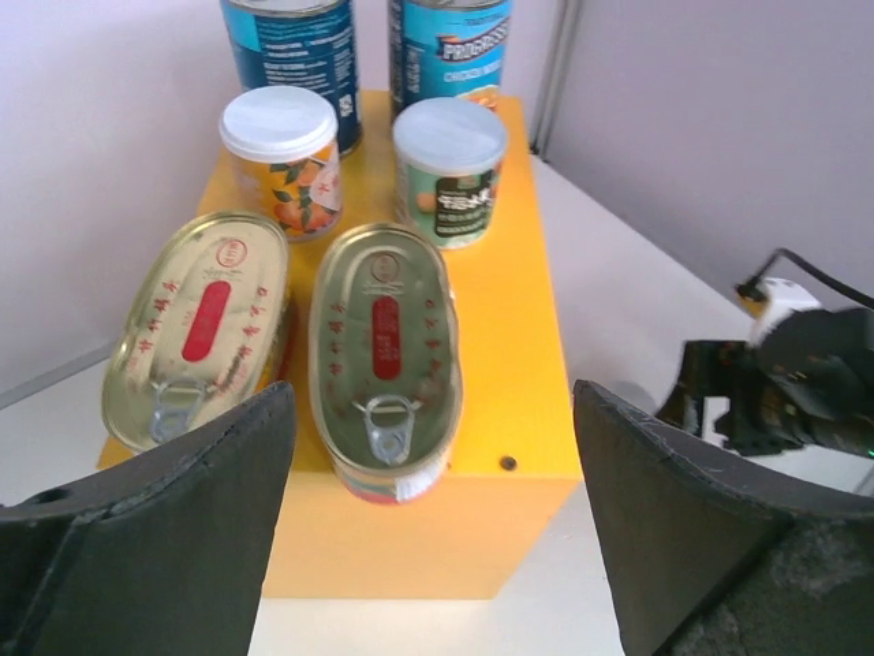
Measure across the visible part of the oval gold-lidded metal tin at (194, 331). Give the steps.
Real size ≈ 7.7 cm
Endpoints: (133, 307), (277, 365)
Size in pixels = √((277 − 133)² + (365 − 307)²) = 155 px
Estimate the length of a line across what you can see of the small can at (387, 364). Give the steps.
Real size ≈ 6.9 cm
Endpoints: (309, 364), (458, 364)
Size in pixels = 458 − 309 = 149 px
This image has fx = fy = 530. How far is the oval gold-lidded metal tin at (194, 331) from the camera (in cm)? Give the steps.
Depth = focal length × real size ÷ size in pixels = 530 × 7.7 ÷ 155 = 26.3 cm
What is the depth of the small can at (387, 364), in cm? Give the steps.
Depth = focal length × real size ÷ size in pixels = 530 × 6.9 ÷ 149 = 24.5 cm
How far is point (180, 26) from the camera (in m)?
0.515
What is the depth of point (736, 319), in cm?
78.4
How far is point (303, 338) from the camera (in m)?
0.301
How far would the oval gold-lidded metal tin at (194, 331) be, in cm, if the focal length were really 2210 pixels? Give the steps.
Depth = focal length × real size ÷ size in pixels = 2210 × 7.7 ÷ 155 = 109.8 cm
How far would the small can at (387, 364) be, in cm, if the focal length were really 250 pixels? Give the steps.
Depth = focal length × real size ÷ size in pixels = 250 × 6.9 ÷ 149 = 11.6 cm
